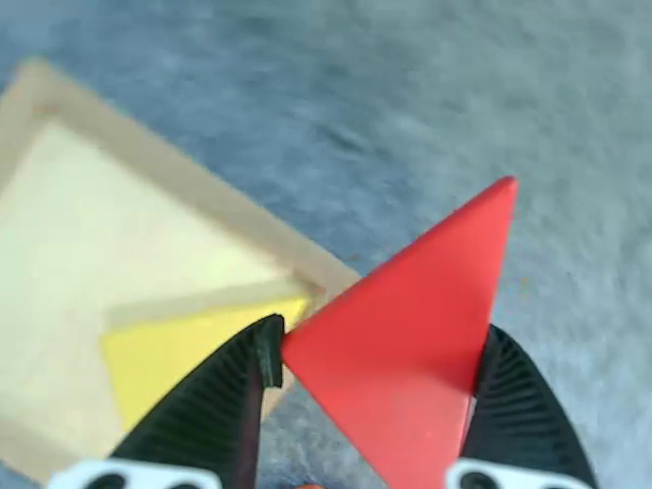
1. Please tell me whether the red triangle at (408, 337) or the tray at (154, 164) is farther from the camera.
The tray, it's more distant.
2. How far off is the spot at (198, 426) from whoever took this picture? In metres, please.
Its depth is about 0.084 metres.
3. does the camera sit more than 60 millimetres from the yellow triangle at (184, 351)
Yes.
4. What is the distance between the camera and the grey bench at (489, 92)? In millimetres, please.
Approximately 156 millimetres.
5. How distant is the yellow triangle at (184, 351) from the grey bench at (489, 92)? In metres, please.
About 0.134 metres apart.
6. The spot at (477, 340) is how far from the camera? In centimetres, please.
Looks like 10.8 centimetres.
